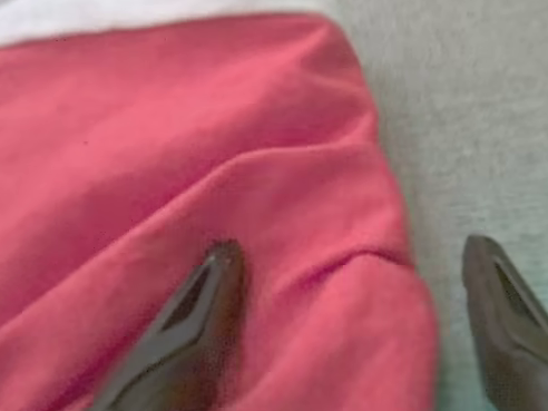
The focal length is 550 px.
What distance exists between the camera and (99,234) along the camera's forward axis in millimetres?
109

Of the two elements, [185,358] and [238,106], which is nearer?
[185,358]

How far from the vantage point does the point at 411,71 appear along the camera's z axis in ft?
0.502

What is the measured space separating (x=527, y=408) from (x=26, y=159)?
4.26 inches

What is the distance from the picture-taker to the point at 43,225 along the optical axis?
0.108 m

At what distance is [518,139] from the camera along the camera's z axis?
12.5 centimetres

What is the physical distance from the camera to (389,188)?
0.338ft

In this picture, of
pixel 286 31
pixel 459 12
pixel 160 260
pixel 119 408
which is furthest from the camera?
pixel 459 12

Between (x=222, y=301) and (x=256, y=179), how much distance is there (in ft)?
0.082

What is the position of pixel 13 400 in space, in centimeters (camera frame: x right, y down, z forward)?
(-4.1, 3.1, 9.1)

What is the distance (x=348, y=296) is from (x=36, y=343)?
5.1 centimetres

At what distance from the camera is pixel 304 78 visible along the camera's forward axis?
4.58 inches

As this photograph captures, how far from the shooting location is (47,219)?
108mm

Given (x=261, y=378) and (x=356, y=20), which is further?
(x=356, y=20)

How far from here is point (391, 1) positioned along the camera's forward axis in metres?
0.182

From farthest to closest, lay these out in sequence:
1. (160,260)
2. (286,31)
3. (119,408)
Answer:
1. (286,31)
2. (160,260)
3. (119,408)

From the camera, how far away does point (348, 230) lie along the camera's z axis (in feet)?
0.328

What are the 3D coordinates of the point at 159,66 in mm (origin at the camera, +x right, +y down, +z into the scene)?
(-26, -32, 130)

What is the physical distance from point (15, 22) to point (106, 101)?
3.8cm

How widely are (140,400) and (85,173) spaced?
5.3cm

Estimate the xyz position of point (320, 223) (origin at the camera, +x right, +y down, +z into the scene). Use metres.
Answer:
(0.009, 0.003, 0.102)

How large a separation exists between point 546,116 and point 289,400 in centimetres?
9.5

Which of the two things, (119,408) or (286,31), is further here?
(286,31)
